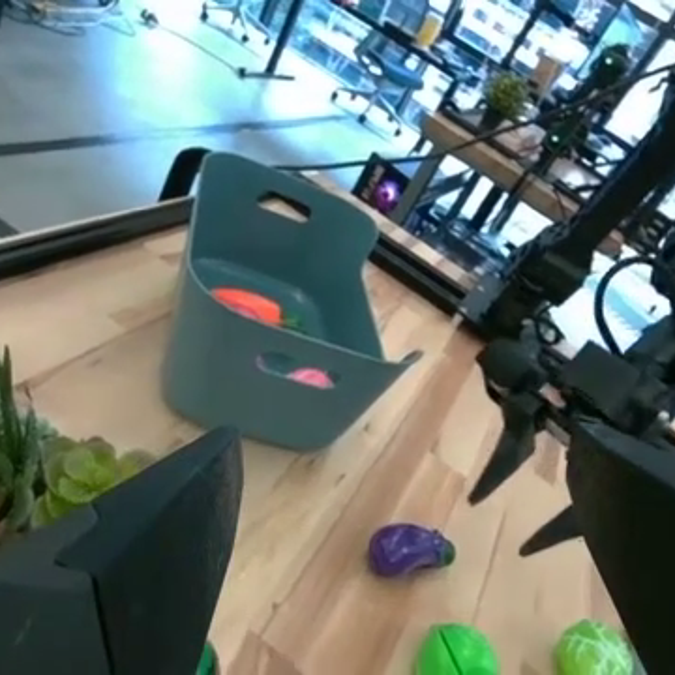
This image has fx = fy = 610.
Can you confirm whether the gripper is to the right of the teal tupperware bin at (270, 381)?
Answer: Yes.
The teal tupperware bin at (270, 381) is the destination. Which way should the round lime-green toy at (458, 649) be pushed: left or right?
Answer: Left.
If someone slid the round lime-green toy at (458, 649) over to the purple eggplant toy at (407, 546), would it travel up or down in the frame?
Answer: Up.
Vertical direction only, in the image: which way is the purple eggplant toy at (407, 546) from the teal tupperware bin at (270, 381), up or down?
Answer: Down.
